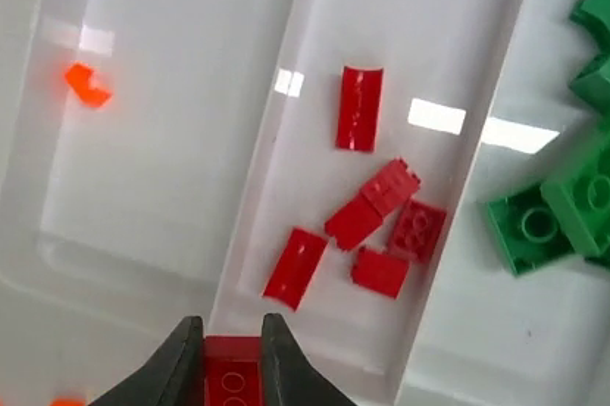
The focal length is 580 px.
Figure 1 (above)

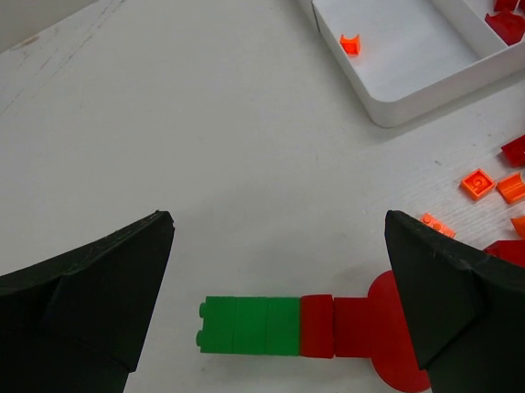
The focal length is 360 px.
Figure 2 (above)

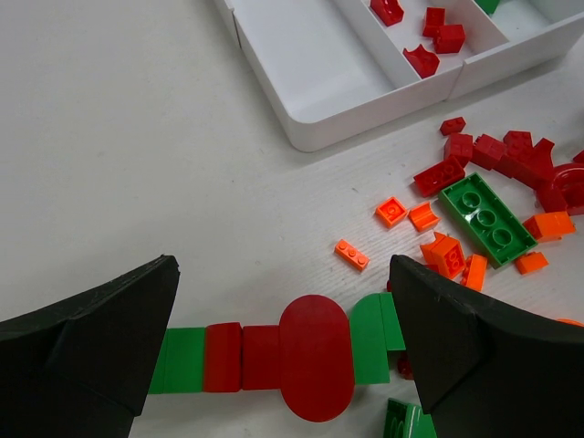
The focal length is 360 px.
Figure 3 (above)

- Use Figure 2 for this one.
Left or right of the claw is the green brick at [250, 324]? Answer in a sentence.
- Compared with the jaws, the green brick at [250, 324] is off to the left.
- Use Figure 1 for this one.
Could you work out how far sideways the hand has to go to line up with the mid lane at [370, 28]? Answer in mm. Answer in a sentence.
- The side-to-side move that centers the gripper on the mid lane at [370, 28] is 54 millimetres right.
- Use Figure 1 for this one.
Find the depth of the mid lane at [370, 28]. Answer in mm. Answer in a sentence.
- The mid lane at [370, 28] appears at a camera distance of 243 millimetres.
